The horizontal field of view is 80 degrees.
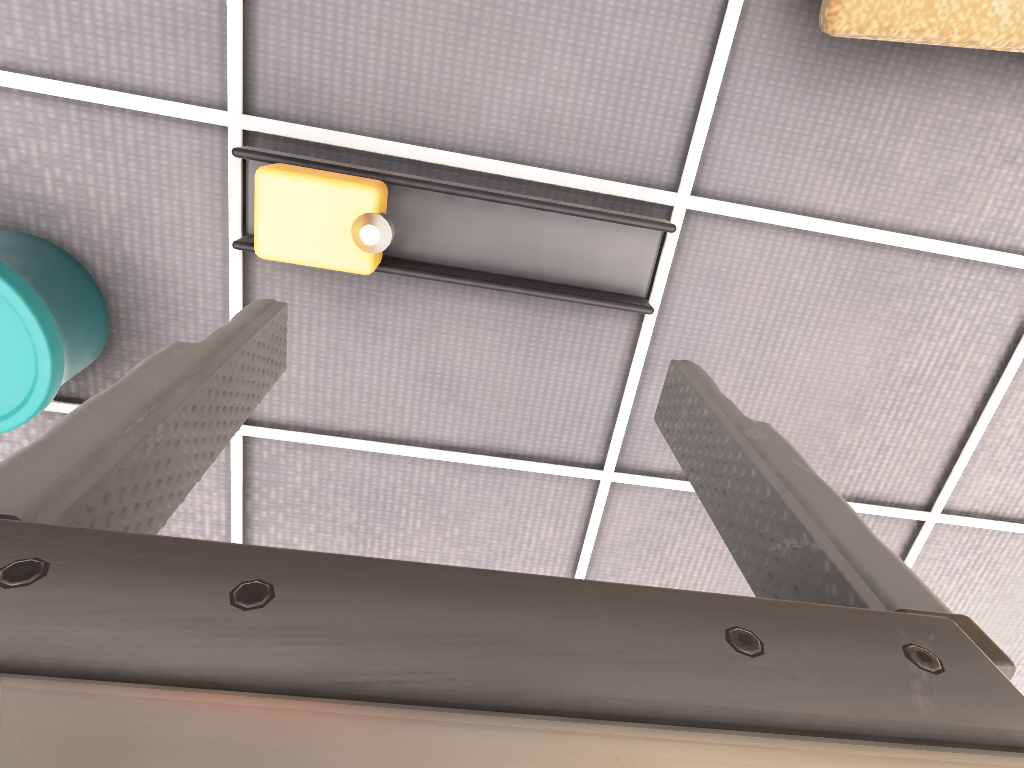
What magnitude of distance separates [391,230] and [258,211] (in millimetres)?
51

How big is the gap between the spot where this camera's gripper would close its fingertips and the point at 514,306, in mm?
100

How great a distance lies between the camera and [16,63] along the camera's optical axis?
0.825 feet

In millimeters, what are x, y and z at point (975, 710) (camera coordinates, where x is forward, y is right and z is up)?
(71, 54, -38)

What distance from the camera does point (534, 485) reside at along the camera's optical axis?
34.4 cm

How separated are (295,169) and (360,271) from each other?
46mm

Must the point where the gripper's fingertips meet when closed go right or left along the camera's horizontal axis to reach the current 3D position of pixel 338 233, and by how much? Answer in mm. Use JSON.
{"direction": "left", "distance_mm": 58}

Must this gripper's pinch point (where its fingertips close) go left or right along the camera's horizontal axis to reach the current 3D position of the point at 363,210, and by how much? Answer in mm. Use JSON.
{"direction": "left", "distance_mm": 47}

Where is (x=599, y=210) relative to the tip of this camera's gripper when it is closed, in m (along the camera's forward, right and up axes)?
(0.057, 0.049, 0.069)

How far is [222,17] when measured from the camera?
0.248 m

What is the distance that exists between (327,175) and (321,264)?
34 mm

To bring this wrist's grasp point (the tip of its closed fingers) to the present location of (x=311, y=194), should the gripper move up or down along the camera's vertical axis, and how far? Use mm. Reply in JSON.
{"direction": "up", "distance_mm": 66}

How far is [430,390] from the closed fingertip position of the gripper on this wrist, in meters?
0.115

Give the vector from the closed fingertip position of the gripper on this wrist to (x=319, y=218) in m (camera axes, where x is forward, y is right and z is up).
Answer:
(0.028, -0.064, 0.058)

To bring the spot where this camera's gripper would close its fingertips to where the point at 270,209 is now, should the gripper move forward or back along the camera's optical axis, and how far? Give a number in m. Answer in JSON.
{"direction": "forward", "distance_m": 0.026}

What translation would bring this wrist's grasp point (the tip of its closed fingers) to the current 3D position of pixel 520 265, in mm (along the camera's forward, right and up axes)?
(78, 15, 49)

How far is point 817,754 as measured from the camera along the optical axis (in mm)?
61

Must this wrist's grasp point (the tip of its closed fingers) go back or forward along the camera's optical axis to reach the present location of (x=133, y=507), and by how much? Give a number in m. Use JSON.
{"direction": "back", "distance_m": 0.096}

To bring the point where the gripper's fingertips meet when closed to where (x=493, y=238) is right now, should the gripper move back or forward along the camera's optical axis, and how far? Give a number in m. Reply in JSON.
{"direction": "forward", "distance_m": 0.073}

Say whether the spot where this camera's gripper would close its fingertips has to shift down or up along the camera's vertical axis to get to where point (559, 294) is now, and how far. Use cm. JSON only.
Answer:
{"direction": "up", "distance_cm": 3.4}
